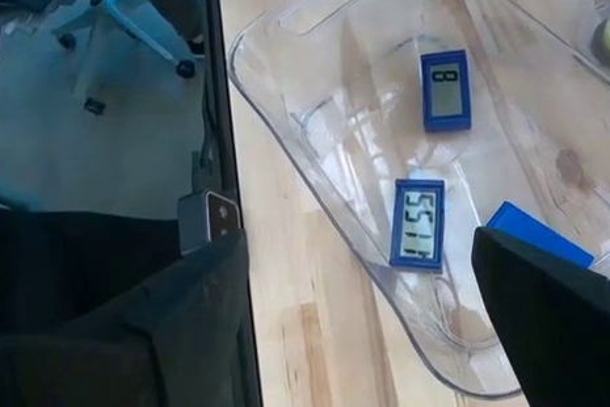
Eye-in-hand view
Query: Which way in the image would the small blue block located at (510,221) need to slide to cover the blue rectangle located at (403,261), left or right?
Result: left
Query: Which direction, right or left, in the image should the small blue block located at (510,221) be carried to place it onto the blue rectangle?
Result: left
